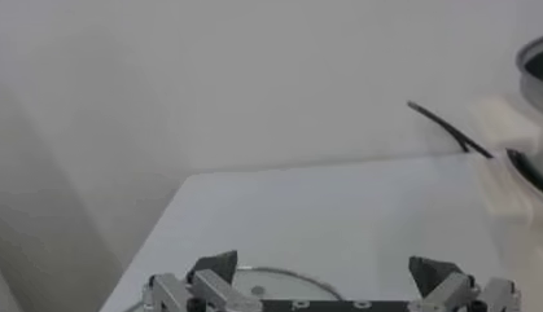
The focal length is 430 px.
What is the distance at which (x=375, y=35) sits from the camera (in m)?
0.592

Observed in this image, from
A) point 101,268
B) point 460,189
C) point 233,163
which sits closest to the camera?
point 460,189

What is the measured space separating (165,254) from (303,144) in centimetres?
27.0

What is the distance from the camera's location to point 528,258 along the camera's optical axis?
13.27 inches

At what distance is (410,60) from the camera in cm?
60.0

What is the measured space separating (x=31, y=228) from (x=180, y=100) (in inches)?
15.98

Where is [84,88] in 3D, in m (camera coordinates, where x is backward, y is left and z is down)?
(-0.683, 0.288, -0.104)

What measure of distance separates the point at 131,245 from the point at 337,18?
54.7 centimetres

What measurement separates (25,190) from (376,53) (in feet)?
2.126

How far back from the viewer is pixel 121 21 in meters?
0.630

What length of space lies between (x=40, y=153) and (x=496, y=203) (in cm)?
70.7

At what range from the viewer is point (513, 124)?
0.286m

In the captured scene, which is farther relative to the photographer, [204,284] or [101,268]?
[101,268]

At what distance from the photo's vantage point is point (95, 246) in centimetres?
82.4

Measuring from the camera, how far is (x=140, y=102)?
682 millimetres

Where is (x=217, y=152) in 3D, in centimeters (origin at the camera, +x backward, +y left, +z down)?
(-70.4, 8.7, -0.6)

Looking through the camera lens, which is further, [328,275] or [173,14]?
[173,14]

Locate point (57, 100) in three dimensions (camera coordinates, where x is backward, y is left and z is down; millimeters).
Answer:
(-697, 336, -88)

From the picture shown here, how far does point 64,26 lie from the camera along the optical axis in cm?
64.3

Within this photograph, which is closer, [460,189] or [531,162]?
[531,162]

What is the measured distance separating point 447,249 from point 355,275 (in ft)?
0.360

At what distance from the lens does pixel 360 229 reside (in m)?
0.521

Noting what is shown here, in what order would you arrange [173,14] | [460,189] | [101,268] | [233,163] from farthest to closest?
[101,268] → [233,163] → [173,14] → [460,189]
